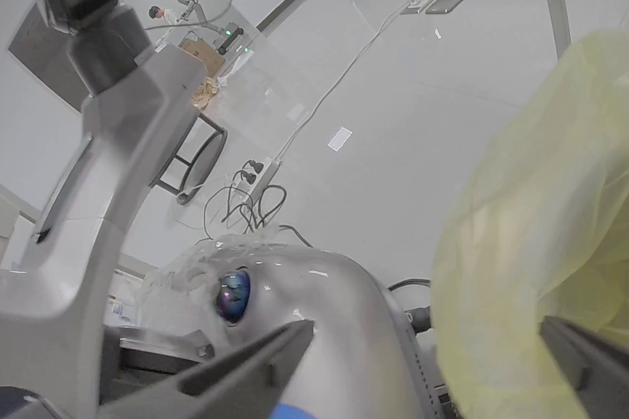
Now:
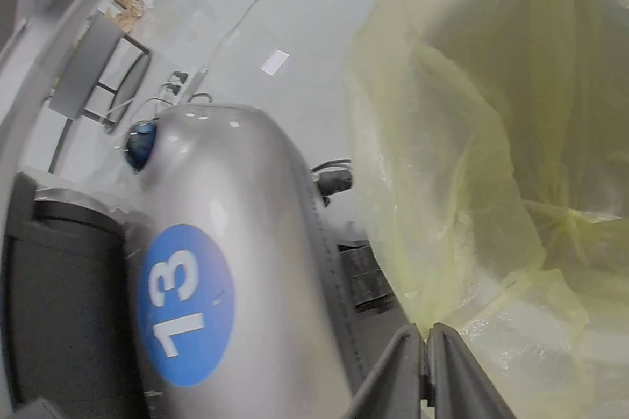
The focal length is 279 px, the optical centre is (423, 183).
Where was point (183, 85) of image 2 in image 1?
[258, 175]
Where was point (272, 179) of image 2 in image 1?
[388, 362]
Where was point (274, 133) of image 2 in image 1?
[382, 301]
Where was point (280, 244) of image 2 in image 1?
out of view
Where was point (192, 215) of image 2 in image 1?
[303, 396]
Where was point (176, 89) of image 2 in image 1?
[251, 178]
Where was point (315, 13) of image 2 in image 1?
[387, 111]
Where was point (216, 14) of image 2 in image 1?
[288, 102]
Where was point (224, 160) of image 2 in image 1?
[332, 337]
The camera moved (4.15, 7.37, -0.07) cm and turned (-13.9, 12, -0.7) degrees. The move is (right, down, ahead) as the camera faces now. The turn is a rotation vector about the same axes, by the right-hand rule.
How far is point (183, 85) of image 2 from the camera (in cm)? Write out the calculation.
Same point in image 1: (258, 175)
Lens distortion: too large to triangulate
Depth by eye ~ 63.8 cm
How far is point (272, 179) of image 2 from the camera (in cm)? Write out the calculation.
Same point in image 1: (388, 362)
Lens distortion: too large to triangulate
Depth by eye ~ 17.0 cm
